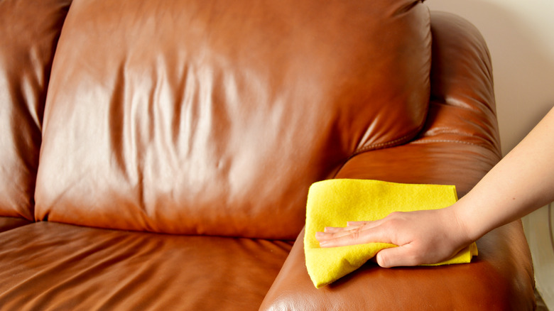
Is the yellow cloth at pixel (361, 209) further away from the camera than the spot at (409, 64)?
no

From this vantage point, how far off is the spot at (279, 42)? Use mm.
around 999 millimeters

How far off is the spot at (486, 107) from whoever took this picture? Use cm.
around 98.6 centimeters

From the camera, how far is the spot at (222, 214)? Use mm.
around 1007 millimeters

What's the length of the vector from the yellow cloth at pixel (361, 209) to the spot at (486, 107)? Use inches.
around 13.1 inches

